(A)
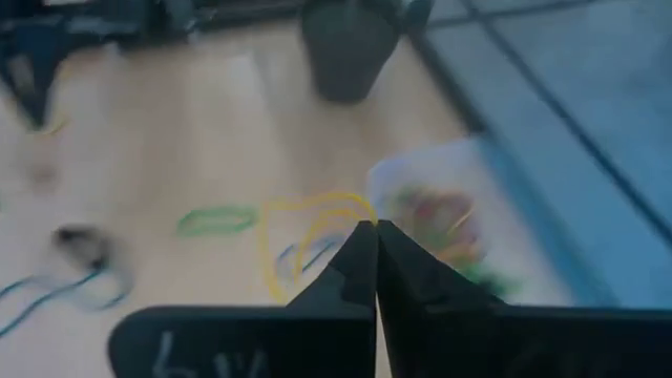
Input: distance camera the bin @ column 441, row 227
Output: 14.7 in
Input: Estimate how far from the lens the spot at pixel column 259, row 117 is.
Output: 16.8 in
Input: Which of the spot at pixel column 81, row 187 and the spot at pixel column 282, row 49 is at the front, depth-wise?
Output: the spot at pixel column 81, row 187
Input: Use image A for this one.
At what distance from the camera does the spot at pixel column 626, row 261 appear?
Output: 14.6 in
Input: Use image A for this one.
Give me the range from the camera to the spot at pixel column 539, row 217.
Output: 15.4 in
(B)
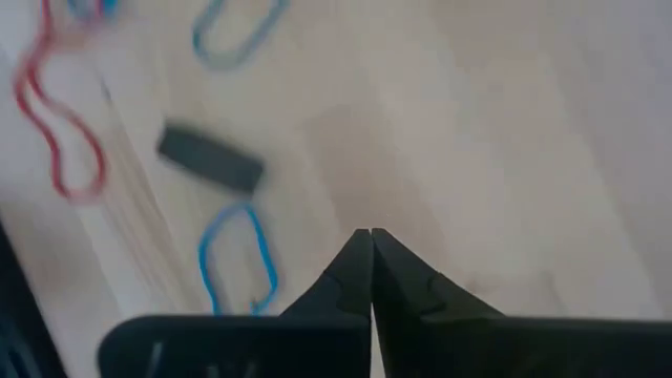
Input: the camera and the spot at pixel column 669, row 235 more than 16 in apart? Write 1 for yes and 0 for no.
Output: 0
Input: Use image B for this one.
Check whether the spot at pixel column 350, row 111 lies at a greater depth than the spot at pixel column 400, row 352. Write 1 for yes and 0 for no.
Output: 1
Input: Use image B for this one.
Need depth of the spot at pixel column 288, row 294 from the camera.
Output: 7.5 in
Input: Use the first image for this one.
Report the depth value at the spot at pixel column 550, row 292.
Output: 13.7 in
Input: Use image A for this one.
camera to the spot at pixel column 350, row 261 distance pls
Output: 3.1 in
